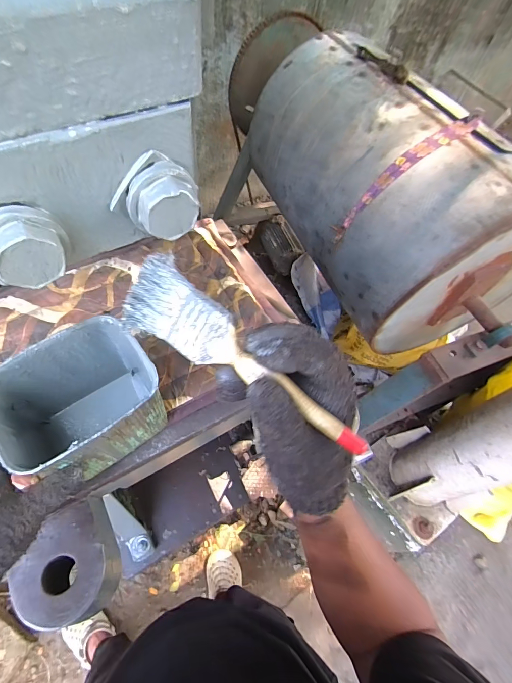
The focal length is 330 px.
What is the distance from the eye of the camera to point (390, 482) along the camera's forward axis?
1.034m

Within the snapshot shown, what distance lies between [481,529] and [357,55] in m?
1.595

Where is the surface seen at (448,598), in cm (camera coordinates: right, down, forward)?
(69.1, 93.2, 119.4)

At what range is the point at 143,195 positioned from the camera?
0.226 m

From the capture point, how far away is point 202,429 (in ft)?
1.556

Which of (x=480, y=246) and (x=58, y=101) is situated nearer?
(x=58, y=101)

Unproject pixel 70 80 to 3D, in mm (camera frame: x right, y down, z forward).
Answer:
(-96, -134, 172)

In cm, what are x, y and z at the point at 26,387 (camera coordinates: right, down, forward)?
(-26.0, 5.3, 35.5)

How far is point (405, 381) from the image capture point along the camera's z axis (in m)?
0.803

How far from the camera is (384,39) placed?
1670 millimetres

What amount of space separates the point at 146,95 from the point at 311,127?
2.552ft

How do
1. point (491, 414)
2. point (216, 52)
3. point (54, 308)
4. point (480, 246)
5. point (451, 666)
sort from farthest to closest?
point (216, 52) → point (491, 414) → point (480, 246) → point (54, 308) → point (451, 666)

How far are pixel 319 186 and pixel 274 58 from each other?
657 mm

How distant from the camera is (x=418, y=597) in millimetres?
312

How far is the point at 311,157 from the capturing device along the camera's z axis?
850 mm

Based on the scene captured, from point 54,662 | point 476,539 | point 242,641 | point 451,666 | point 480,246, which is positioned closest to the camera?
point 451,666

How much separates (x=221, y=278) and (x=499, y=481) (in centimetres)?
77.5

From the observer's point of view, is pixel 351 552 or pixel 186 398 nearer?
pixel 351 552

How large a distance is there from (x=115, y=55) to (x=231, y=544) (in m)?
1.344

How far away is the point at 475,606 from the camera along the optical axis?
119.0 cm

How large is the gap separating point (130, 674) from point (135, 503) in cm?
80.9

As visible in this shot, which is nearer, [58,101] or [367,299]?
[58,101]

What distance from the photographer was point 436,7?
1.760 metres
